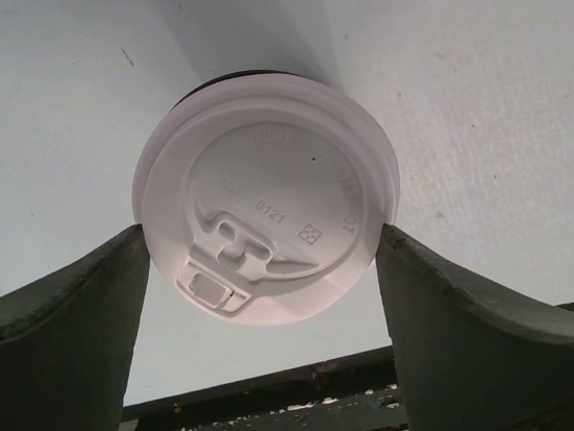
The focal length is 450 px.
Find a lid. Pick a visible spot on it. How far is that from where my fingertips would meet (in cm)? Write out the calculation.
Where the fingertips would meet: pixel (263, 236), depth ≈ 14.9 cm
Lid: pixel (267, 175), depth ≈ 14.1 cm
Forward = object depth - fingertip depth = 14.1 - 14.9 = -0.8 cm
Right of the fingertips ≈ 0.1 cm
Down from the fingertips ≈ -2.0 cm
Total distance = sqrt(forward^2 + right^2 + down^2) = sqrt((-0.8)^2 + 0.1^2 + (-2.0)^2) = 2.2 cm
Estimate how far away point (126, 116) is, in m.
0.255
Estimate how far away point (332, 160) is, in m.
0.139
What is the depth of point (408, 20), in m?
0.218
